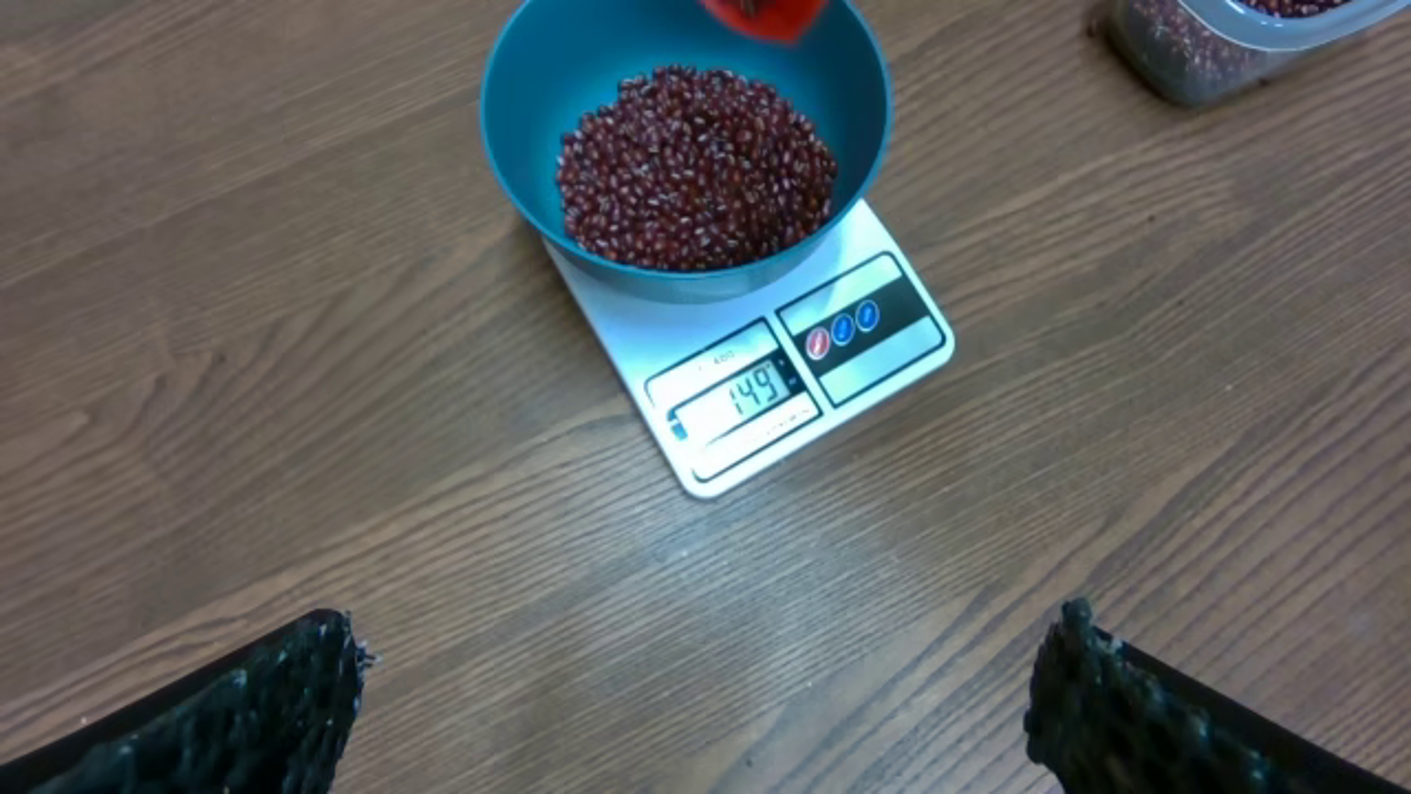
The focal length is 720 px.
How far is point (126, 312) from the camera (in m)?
0.374
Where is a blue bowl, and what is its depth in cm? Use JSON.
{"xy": [576, 45], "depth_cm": 33.4}
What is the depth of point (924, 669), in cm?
32.0
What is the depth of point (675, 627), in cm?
32.6
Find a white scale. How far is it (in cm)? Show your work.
Location: (757, 367)
Endpoints: (623, 378), (884, 231)
Span in the image = √((884 − 623)² + (378 − 231)²) = 300 px
True span ≈ 15.1 cm
Distance = focal length × true span / span in the image = 720 × 15.1 / 300 = 36.2 cm
